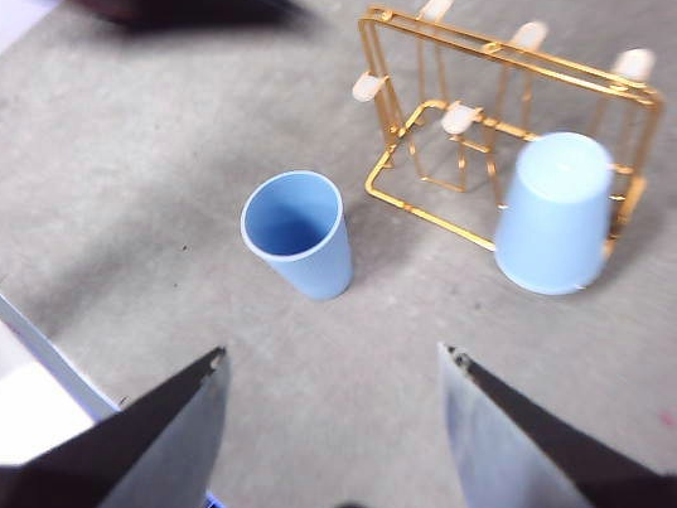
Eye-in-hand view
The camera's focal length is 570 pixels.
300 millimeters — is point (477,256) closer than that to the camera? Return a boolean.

false

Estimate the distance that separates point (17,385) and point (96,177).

roughly 243 millimeters

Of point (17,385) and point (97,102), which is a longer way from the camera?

point (97,102)

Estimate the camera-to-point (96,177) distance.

roughly 661 millimeters

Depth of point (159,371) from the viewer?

roughly 528 millimeters

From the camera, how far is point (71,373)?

roughly 552 millimeters

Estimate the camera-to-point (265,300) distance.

roughly 540 millimeters

